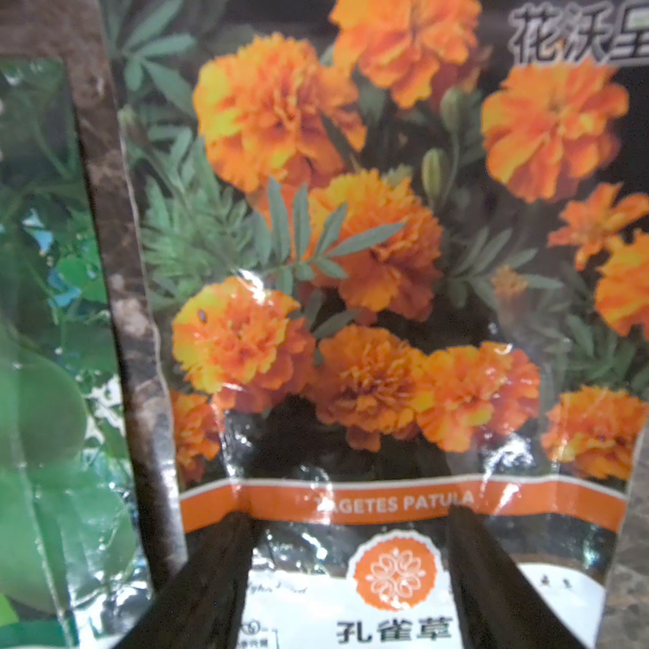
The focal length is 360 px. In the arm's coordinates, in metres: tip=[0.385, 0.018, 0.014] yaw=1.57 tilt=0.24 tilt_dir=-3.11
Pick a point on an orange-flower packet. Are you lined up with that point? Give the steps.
Orange-flower packet: pixel (392, 280)
Spot straight below the gripper: (349, 529)
Gap right in the image ~ 0.009 m
Gap up in the image ~ 0.061 m
Image right, in the arm's axes = (cos(yaw), sin(yaw)) = (cos(1.57), sin(1.57)) = (0.001, 1.000)
Image up, in the arm's axes = (-sin(yaw), cos(yaw)) = (-1.000, 0.001)
Move = gap right * image right + gap up * image up = 0.009 * (0.001, 1.000) + 0.061 * (-1.000, 0.001) = (-0.061, 0.009) m
Target = tip + move = (0.385, 0.018) + (-0.061, 0.009) = (0.324, 0.027) m
Length of the move = sqrt((-0.061)**2 + 0.009**2) = 0.062 m
Lined up (within 0.02 m)? 0.062 >= 0.02, so no
